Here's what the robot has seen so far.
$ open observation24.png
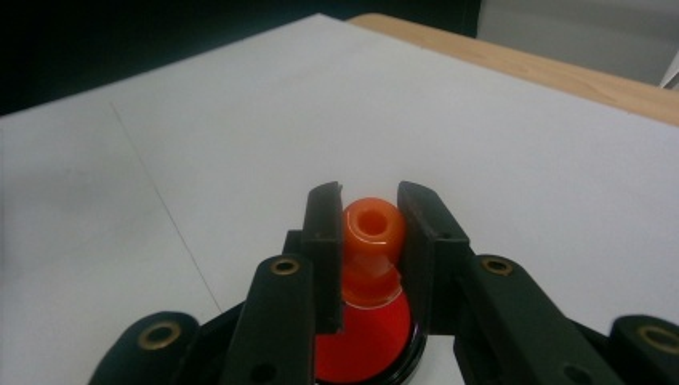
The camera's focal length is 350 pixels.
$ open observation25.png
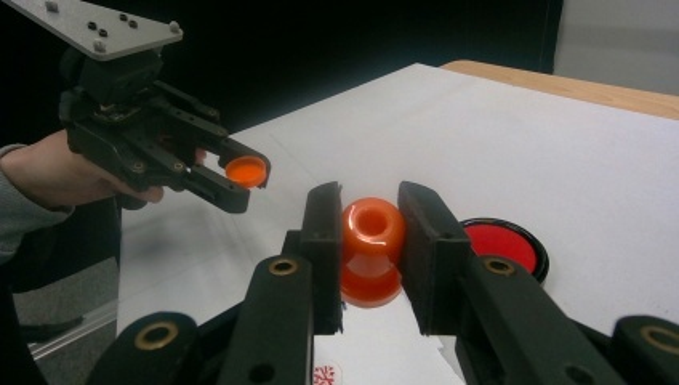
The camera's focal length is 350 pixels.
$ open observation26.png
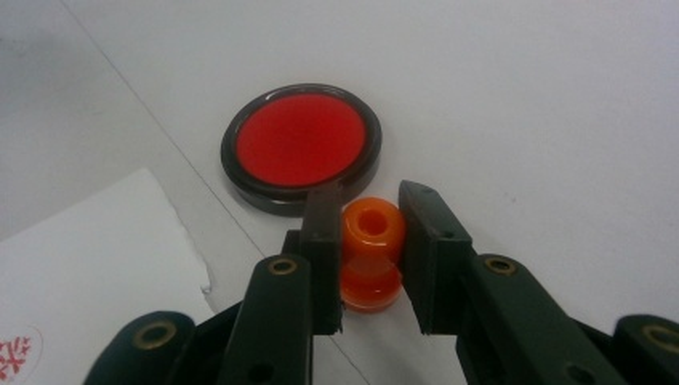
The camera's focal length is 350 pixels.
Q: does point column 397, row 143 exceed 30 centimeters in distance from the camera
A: No
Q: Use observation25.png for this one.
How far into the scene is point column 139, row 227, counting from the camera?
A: 35.9 centimeters
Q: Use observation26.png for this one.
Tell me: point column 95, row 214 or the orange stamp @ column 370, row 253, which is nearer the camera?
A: The orange stamp @ column 370, row 253
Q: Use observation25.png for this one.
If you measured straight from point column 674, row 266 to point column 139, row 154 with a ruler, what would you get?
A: 33.2 centimeters
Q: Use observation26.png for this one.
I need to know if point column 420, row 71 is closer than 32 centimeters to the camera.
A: Yes
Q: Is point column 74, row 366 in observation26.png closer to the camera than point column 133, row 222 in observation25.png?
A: Yes
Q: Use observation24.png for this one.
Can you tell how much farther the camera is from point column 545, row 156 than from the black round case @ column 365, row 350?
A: 9.1 centimeters
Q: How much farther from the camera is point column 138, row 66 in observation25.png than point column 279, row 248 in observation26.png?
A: 7.9 centimeters
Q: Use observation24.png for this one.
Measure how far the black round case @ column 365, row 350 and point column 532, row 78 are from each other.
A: 32.0 centimeters
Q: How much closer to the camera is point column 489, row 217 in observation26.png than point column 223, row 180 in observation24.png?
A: 11.0 centimeters
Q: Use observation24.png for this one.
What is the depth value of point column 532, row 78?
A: 33.7 centimeters
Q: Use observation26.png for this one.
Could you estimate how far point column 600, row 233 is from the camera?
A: 12.5 centimeters
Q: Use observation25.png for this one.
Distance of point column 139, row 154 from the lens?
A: 22.1 centimeters
